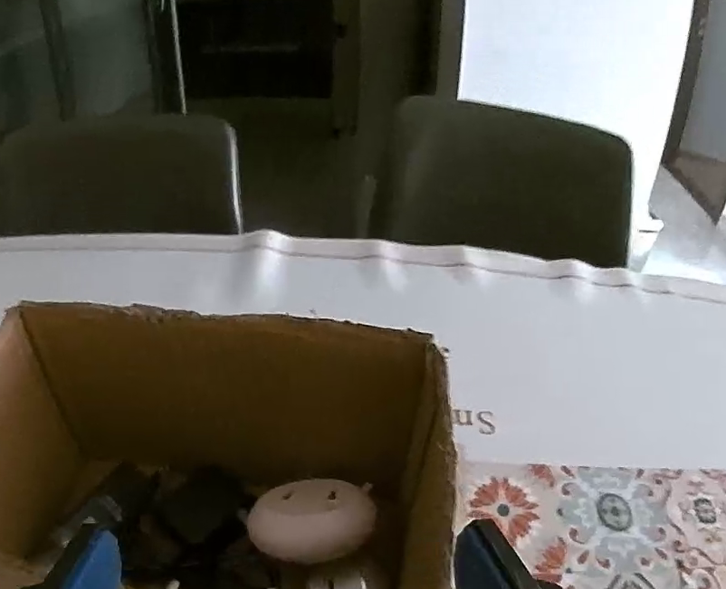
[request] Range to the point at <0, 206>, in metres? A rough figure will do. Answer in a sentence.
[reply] Relative to the camera, the point at <0, 206> sits at a depth of 0.66 metres.
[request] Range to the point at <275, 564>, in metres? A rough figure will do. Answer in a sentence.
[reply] Relative to the camera, the point at <275, 564> sits at a depth of 0.30 metres.
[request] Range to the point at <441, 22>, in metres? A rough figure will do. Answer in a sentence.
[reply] Relative to the camera, the point at <441, 22> sits at a depth of 1.22 metres.
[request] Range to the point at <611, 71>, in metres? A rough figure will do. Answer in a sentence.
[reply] Relative to the camera, the point at <611, 71> sits at a depth of 1.26 metres.
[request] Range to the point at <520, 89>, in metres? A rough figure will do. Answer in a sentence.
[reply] Relative to the camera, the point at <520, 89> sits at a depth of 1.31 metres.
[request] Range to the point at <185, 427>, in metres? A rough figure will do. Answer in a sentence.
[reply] Relative to the camera, the point at <185, 427> sits at a depth of 0.32 metres.
